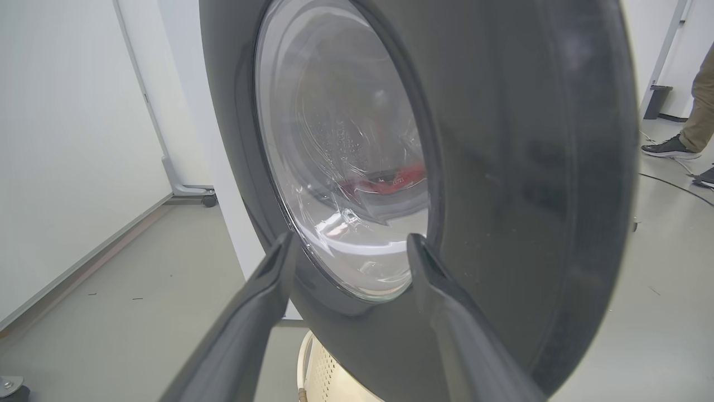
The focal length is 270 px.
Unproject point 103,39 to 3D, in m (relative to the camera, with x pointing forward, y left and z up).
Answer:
(0.835, 0.830, 0.571)

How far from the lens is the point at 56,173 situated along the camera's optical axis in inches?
28.64

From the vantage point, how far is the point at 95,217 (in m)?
0.853

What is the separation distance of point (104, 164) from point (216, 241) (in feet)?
1.444

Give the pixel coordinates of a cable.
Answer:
[669,182]

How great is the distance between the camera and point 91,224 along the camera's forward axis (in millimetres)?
839

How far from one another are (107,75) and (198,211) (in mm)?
580

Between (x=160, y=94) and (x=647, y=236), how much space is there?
6.108 feet

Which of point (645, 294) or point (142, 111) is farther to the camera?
point (142, 111)

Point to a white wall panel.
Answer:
[72, 139]

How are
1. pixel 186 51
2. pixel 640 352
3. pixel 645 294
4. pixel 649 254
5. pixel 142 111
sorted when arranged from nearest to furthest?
pixel 186 51, pixel 640 352, pixel 645 294, pixel 649 254, pixel 142 111

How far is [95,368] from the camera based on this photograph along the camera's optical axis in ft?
1.865

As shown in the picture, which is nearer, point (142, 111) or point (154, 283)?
point (154, 283)

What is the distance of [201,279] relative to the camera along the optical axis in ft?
2.682

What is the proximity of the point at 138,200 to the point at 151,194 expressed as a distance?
0.072 metres

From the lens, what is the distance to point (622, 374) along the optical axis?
516 millimetres

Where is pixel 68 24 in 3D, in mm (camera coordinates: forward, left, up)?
(722, 838, 551)

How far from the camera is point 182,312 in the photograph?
2.322ft

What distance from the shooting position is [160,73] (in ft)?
3.255
